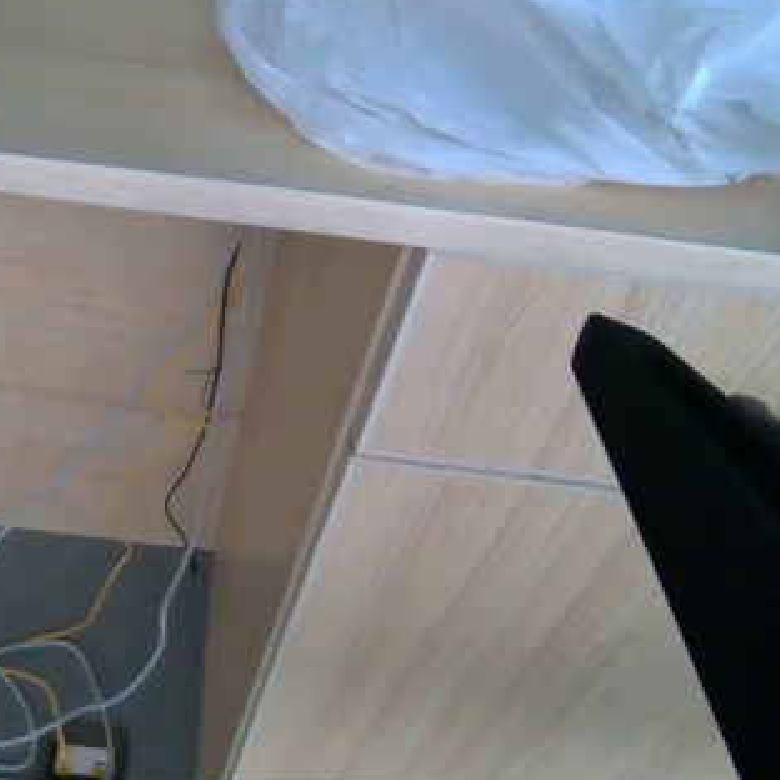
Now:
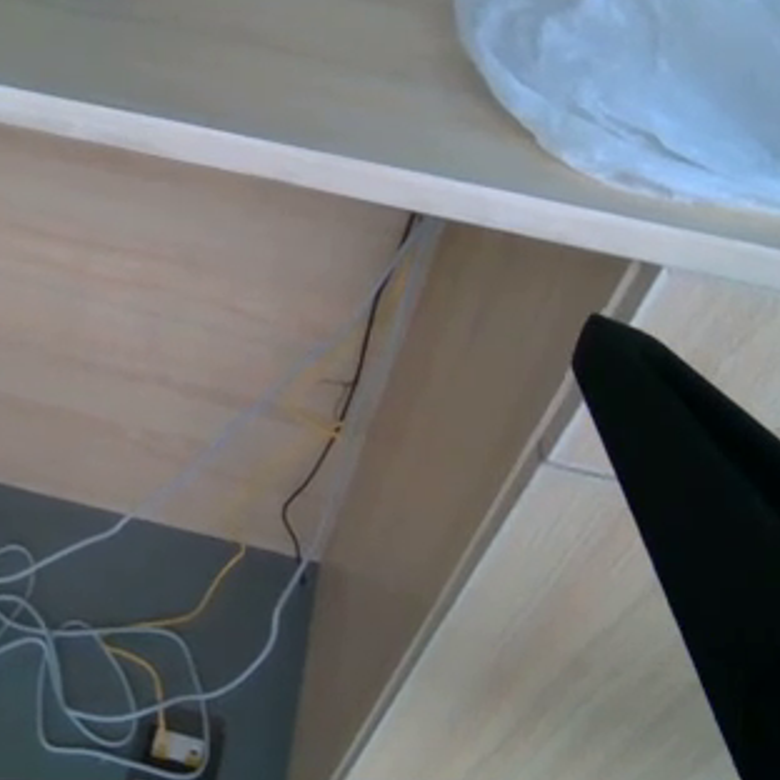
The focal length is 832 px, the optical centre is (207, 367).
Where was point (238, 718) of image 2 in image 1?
[141, 723]
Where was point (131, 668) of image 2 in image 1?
[26, 687]
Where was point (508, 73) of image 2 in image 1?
[260, 55]
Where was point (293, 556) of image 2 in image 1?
[182, 548]
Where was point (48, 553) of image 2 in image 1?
out of view
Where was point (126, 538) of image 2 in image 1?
[9, 552]
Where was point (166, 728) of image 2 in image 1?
[67, 744]
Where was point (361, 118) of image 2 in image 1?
[106, 116]
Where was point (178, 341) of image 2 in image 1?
[33, 346]
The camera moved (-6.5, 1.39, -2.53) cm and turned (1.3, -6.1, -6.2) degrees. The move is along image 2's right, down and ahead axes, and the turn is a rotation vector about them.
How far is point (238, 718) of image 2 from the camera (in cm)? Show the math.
In image 1: (141, 723)
Lens distortion: small
With the camera's turn undone = (141, 723) rotated by (-1.3, 6.1, 6.2) degrees = (190, 739)
Shift in x = 190 − 238 = -48 px
Pixels from centre = 190 − 207 = -17 px
Depth = (focal length × move right − pixels from centre × move ahead) / shift = (832 × (-6.5) − (-17) × (-2.53)) / (-48) = (-5408 − 43.01) / (-48) = -5451.01 / (-48) = 113.6 cm
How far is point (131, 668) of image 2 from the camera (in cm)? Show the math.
In image 1: (26, 687)
Lens distortion: small
With the camera's turn undone = (26, 687) rotated by (-1.3, 6.1, 6.2) degrees = (82, 686)
Shift in x = 82 − 131 = -49 px
Pixels from centre = 82 − 207 = -125 px
Depth = (focal length × move right − pixels from centre × move ahead) / shift = (832 × (-6.5) − (-125) × (-2.53)) / (-49) = (-5408 − 316.25) / (-49) = -5724.25 / (-49) = 116.8 cm
